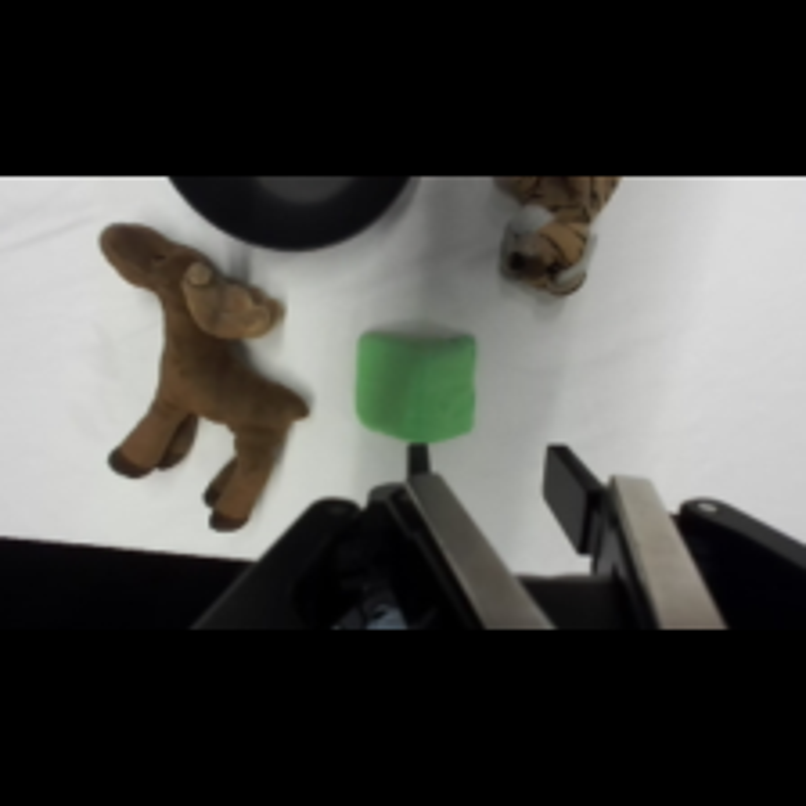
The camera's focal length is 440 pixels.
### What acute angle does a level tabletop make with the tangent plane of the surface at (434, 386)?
24°.

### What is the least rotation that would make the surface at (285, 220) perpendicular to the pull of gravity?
58°.

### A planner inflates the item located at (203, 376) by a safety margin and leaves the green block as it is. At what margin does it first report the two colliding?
3.8 cm.

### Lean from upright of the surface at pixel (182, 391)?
80°.

